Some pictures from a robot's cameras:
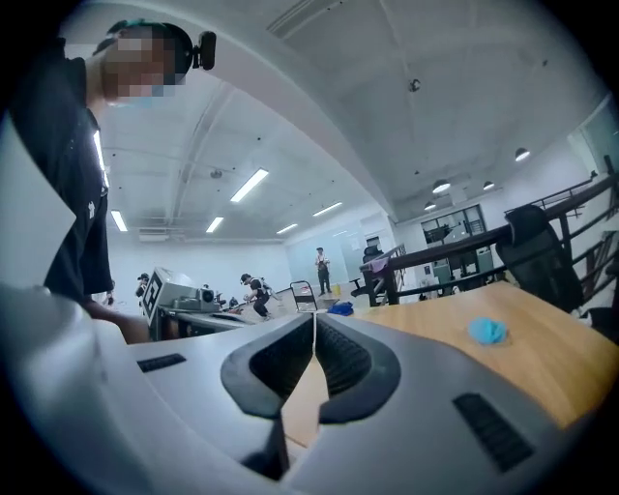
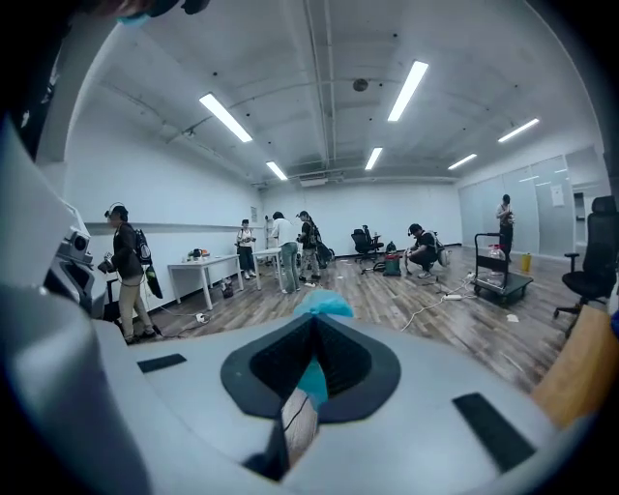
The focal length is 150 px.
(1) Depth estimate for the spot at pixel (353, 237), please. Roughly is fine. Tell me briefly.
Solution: I'd say 16 feet.
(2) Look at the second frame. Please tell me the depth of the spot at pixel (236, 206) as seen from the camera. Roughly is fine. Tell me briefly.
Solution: 13 feet or so.
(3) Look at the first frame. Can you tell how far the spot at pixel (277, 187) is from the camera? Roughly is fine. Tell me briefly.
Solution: I'd say 14 feet.
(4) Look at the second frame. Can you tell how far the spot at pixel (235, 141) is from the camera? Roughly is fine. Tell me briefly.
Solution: 9 feet.
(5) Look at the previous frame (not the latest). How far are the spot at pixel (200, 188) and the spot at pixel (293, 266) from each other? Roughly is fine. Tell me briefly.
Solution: Best guess: 17 feet.
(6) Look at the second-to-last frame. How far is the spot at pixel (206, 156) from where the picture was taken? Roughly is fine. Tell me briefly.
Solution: Its depth is about 8 feet.
